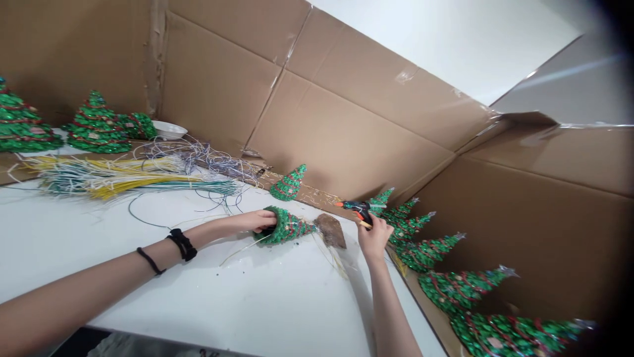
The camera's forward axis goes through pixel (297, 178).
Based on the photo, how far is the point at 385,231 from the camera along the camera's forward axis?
370 mm

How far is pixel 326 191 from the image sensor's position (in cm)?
76.2

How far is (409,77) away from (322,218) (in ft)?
2.04

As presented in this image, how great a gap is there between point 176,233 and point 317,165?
551 mm

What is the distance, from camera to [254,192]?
51.9 cm

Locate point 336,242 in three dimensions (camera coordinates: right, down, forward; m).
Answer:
(0.109, 0.238, 0.440)

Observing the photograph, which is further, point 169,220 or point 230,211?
point 230,211

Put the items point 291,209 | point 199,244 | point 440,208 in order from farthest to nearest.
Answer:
point 440,208 → point 291,209 → point 199,244

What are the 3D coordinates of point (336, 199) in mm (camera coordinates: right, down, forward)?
(181, 126, 729)

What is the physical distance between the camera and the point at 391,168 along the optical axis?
0.66 metres

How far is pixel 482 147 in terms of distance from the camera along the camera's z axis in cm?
57.9

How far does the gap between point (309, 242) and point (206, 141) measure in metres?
0.56

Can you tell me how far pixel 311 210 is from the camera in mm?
554

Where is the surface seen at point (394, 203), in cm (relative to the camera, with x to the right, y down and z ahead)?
(48.1, 16.2, 77.6)

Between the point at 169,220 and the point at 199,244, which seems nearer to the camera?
the point at 199,244

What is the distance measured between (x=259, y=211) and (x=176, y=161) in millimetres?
320

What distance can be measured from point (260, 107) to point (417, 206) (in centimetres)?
92.1

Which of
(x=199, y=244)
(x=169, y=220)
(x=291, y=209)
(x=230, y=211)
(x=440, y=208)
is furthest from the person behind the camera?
(x=440, y=208)

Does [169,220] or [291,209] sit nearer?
[169,220]

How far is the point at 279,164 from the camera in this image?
68.8cm

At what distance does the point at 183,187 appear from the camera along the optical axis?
0.40m

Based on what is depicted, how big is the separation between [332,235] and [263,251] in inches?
8.56

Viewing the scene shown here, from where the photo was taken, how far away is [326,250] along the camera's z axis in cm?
40.7
